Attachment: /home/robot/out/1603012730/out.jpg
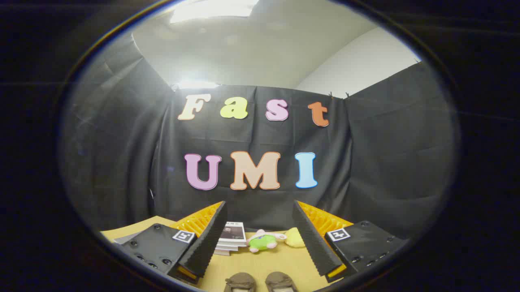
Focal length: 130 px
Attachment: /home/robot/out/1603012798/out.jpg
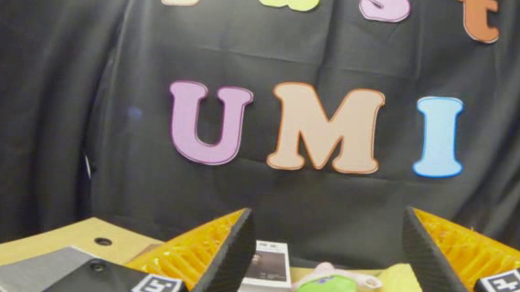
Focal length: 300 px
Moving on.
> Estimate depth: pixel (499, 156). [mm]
837 mm
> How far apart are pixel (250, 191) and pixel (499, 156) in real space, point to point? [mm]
906 mm
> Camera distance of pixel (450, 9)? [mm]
900 mm
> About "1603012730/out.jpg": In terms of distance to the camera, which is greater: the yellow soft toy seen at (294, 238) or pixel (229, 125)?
pixel (229, 125)
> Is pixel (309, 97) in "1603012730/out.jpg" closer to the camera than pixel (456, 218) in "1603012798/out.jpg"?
nope
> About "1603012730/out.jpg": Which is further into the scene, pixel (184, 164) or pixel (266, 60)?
pixel (266, 60)
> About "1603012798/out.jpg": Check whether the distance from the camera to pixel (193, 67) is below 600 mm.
nope
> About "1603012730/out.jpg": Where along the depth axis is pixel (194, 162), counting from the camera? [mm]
956 mm
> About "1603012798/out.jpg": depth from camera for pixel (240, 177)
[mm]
1019 mm
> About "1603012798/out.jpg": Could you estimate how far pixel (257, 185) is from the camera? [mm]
1009 mm
